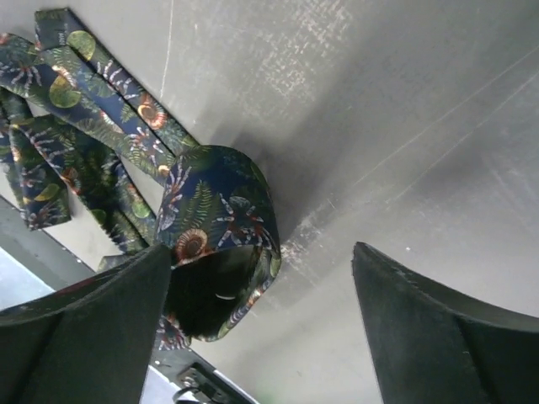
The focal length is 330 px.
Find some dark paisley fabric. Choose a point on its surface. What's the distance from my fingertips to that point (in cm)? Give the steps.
Where the fingertips would meet: pixel (261, 249), depth ≈ 14.9 cm
Dark paisley fabric: pixel (216, 210), depth ≈ 15.7 cm
Ahead = object depth - fingertip depth = 15.7 - 14.9 = 0.8 cm
Right of the fingertips ≈ -2.2 cm
Down from the fingertips ≈ -1.7 cm
Distance = √(ahead² + right² + down²) = √(0.8² + (-2.2)² + (-1.7)²) = 2.9 cm
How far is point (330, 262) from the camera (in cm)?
21.9
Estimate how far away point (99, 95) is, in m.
0.205
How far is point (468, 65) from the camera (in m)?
0.129
